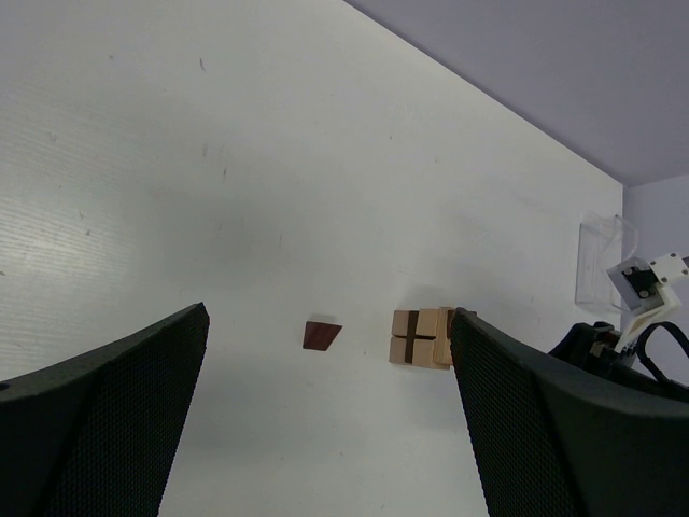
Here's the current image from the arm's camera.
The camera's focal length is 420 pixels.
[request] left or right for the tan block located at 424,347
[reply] My answer: right.
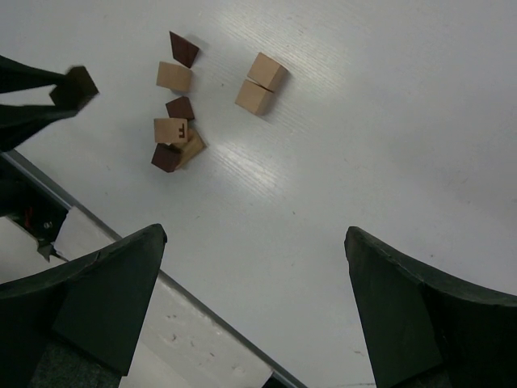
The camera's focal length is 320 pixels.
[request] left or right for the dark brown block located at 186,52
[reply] My answer: left.
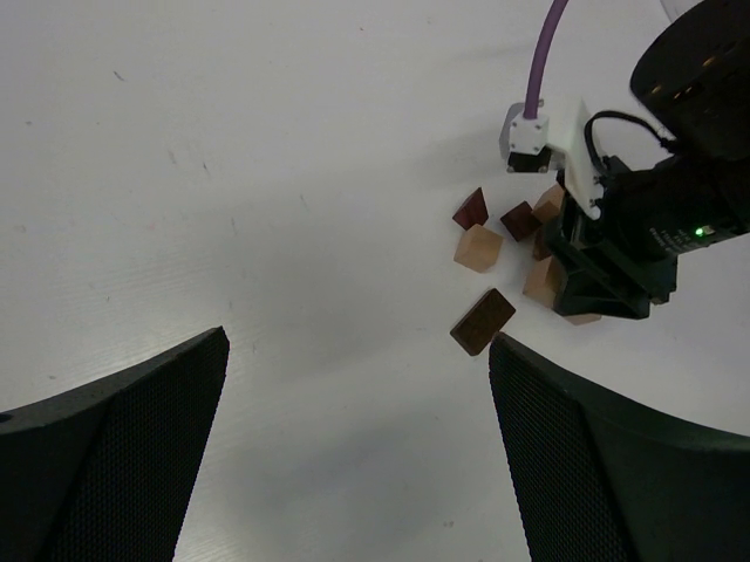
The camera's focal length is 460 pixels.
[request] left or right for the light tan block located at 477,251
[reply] My answer: right.
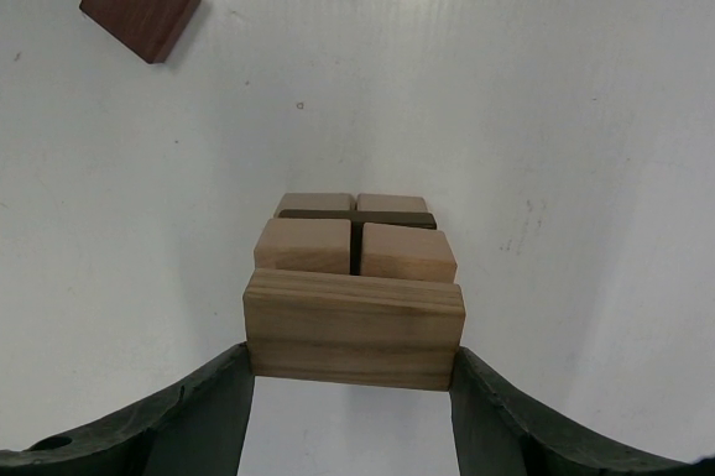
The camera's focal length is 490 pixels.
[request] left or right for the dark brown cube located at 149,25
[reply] My answer: left.
